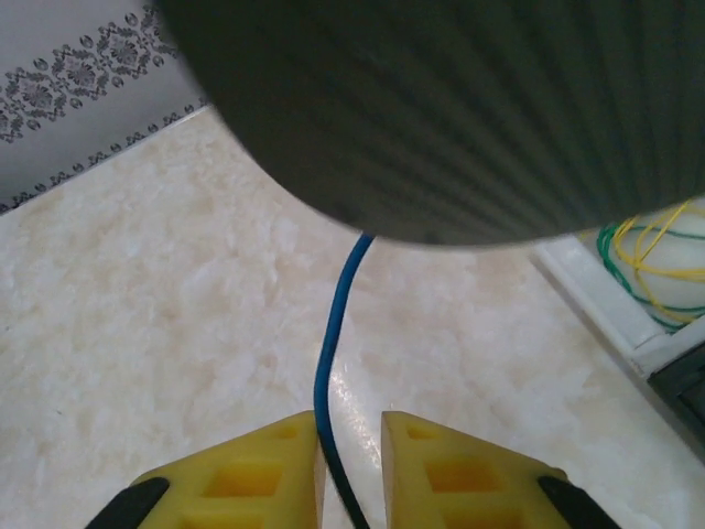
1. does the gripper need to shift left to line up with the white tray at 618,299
Nope
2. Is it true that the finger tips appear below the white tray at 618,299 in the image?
Yep.
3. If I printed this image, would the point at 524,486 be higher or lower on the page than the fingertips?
In the image, the point at 524,486 appears lower than the fingertips.
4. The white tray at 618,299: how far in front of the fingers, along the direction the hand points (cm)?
About 17.4cm along the axis.
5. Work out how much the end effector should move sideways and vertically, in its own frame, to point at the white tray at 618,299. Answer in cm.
Shift 17.3cm to the right and 6.7cm down.
